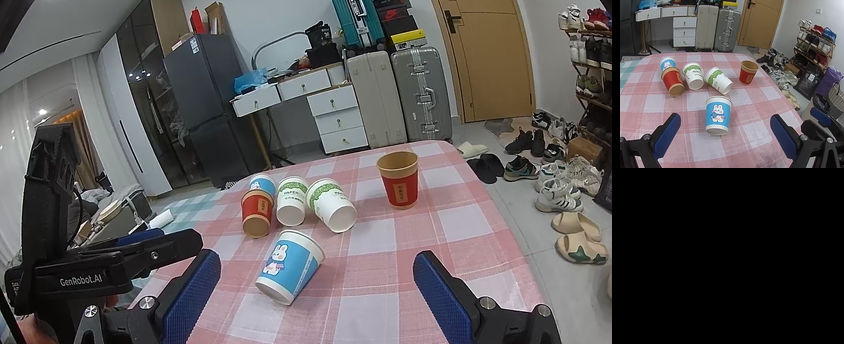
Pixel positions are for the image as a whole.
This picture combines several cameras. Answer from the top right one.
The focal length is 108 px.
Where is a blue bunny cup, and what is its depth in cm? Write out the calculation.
Location: (718, 115)
Edge pixels: (706, 115), (730, 115)
Apparent size = 730 - 706 = 24 px
Real size: about 5.9 cm
Distance = focal length * real size / apparent size = 108 * 5.9 / 24 = 26.6 cm
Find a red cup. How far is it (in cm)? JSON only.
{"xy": [673, 82], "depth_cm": 30.8}
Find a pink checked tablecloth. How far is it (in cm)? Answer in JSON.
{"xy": [710, 157], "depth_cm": 20.9}
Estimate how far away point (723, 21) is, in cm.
141.6
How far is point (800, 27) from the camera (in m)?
1.381
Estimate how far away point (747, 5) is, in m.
1.733
